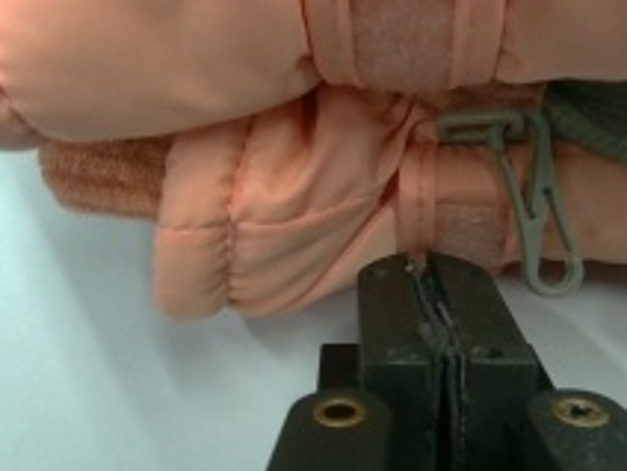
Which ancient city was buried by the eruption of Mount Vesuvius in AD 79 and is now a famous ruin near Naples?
Pompeii
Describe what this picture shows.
A dark gripper is up against a padded, peach-coloured fabric item with a greyish plastic clip on it, lying on a pale surface.
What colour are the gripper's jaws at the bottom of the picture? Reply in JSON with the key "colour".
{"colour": "black"}
Please compute the straight-line distance between the grey clip near (536, 199) and the point at (536, 238). In millimeters, please. Number only.
8
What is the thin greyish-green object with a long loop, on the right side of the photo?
It is a plastic snap hook, a kind of clip.
What's the range from the camera to the point at (143, 274) (millimeters)? Number only.
158
